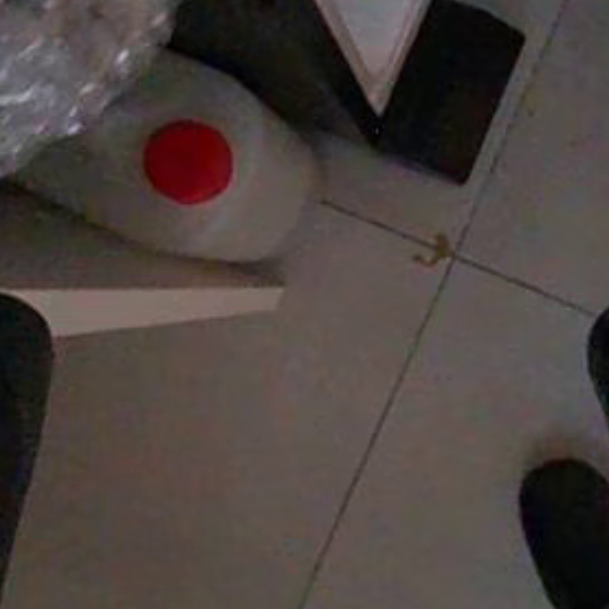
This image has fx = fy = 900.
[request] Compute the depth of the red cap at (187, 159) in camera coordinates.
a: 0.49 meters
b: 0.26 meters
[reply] a
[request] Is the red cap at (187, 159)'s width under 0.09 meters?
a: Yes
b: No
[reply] a
